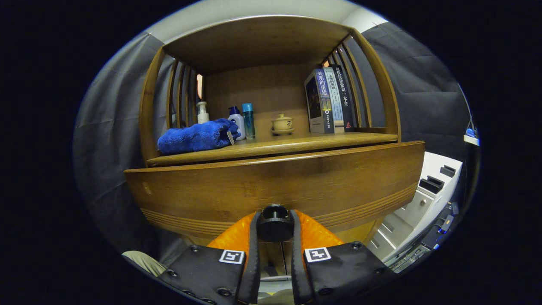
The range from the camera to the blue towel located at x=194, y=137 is 0.253 m.
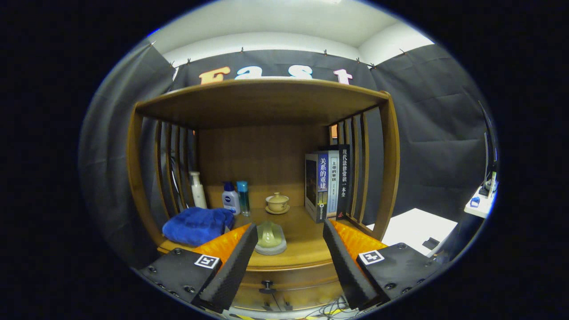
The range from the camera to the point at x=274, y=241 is 0.284 m.
